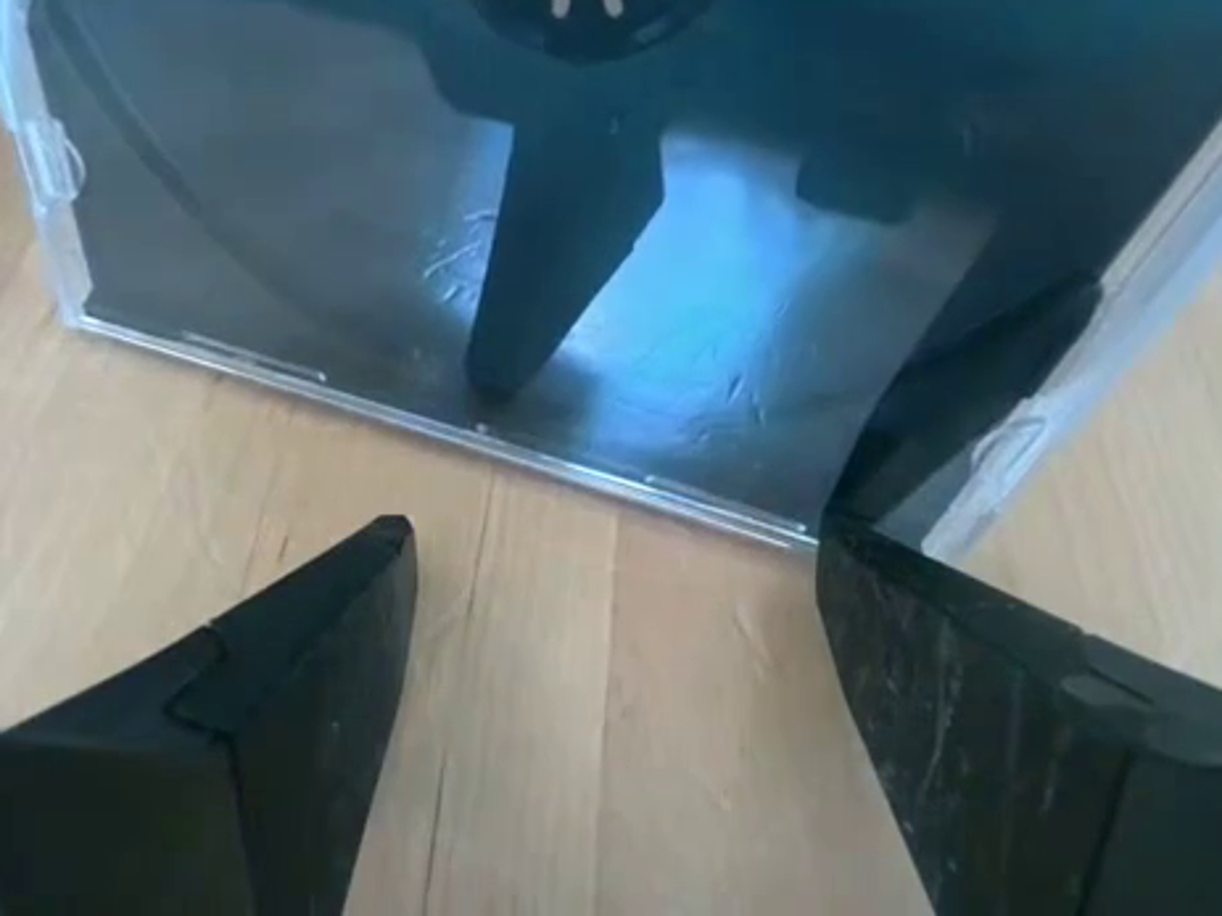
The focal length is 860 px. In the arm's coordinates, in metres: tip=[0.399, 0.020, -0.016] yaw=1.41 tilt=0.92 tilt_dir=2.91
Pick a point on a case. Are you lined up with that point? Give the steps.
Case: pixel (568, 260)
Where the gripper would land if lowered straight down: (620, 588)
Gap right in the picture ≈ -0.010 m
Gap up in the picture ≈ 0.023 m
Picture right, in the arm's axes = (cos(yaw), sin(yaw)) = (cos(1.41), sin(1.41)) = (0.160, 0.987)
Picture up, in the arm's axes = (-sin(yaw), cos(yaw)) = (-0.987, 0.160)
Move = gap right × picture right + gap up × picture up = -0.010 × (0.160, 0.987) + 0.023 × (-0.987, 0.160) = (-0.024, -0.006) m
Target = tip + move = (0.399, 0.020) + (-0.024, -0.006) = (0.375, 0.014) m
Length of the move = √((-0.024)² + (-0.006)²) = 0.025 m
Lined up (within 0.02 m)? 0.025 ≥ 0.02, so no
